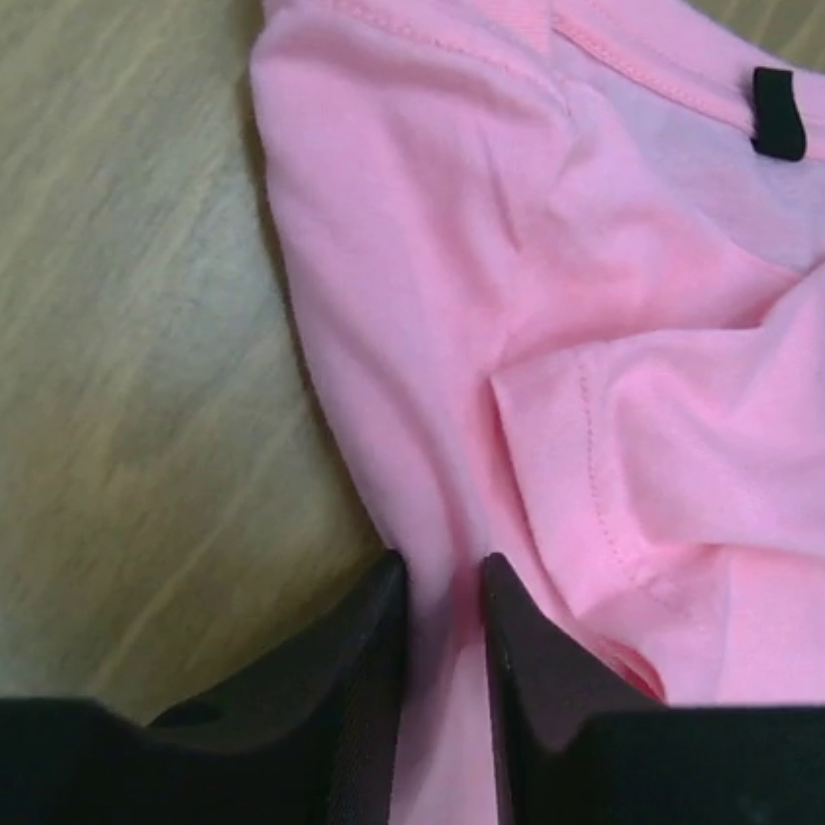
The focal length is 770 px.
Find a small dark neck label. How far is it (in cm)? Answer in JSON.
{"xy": [778, 138], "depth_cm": 18.4}
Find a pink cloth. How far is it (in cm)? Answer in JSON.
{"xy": [753, 402], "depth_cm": 17.2}
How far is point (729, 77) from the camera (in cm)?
17.9
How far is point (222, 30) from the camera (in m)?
0.133
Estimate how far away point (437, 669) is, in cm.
15.1
